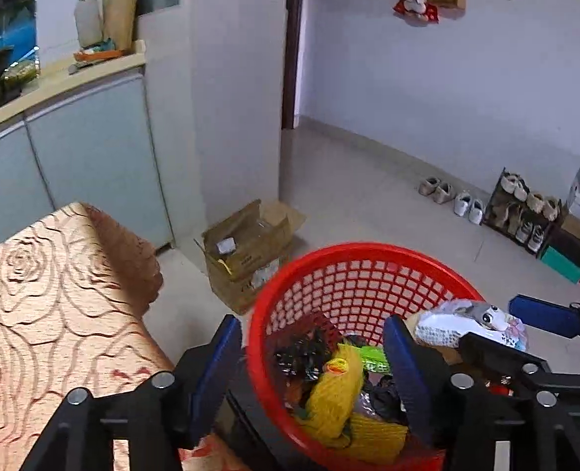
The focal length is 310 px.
### distance from camera to pixel column 419, row 83, in centimeters?
151.3

### I'm checking: pixel column 289, row 370 further than 40 centimetres from the camera? Yes or no?
No

### how far pixel column 246, row 208 from pixel column 537, row 188
Give it in centimeters.
153.8

### the depth at pixel column 208, row 241, in centimeters?
93.3

### Is pixel column 537, row 188 set back farther from the camera than pixel column 211, row 273? Yes or no?
Yes

### What depth would a depth sensor at the camera report for pixel column 246, row 208, in centimeters?
99.9

### what is distance of pixel column 405, row 142 to the camera
Give it in centimeters.
178.0

